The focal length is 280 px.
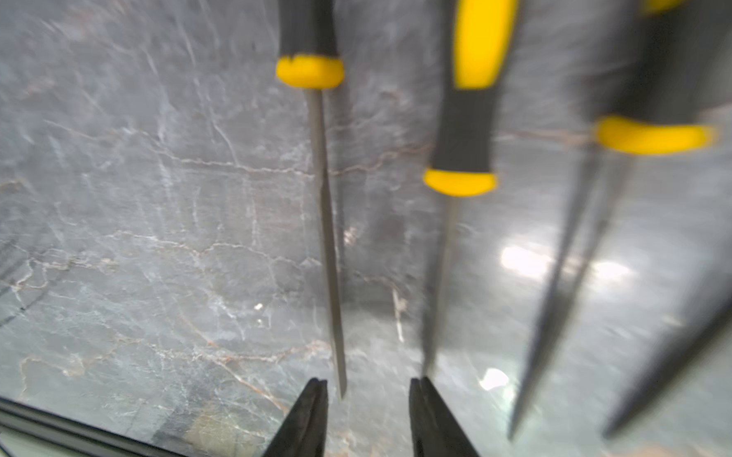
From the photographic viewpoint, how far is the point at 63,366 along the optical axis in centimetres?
17.9

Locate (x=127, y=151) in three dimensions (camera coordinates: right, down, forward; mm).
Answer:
(-85, -26, 100)

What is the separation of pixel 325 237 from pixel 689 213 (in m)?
0.10

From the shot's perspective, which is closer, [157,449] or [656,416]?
[656,416]

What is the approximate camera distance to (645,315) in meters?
0.08

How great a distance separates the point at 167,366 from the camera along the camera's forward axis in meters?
0.15

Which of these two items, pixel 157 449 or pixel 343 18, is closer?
pixel 343 18

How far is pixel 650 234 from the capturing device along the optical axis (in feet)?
0.24

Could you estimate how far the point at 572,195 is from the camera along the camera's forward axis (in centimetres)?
7.3

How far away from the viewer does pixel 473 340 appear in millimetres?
99

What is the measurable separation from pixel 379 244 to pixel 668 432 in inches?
4.77

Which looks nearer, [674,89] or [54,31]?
[674,89]

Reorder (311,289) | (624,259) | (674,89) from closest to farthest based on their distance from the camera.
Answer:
(674,89), (624,259), (311,289)

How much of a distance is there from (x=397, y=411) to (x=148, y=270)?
5.01 inches

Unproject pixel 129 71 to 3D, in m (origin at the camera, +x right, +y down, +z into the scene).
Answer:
(-0.074, -0.046, 0.087)

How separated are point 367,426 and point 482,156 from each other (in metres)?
0.13

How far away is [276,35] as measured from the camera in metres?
0.07

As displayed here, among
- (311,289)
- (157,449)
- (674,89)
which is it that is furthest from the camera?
(157,449)

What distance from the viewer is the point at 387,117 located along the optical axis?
0.248 feet

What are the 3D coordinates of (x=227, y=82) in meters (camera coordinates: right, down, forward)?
(-0.041, -0.040, 0.082)

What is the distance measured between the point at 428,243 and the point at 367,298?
31 millimetres

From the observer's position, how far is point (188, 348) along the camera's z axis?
14.1cm
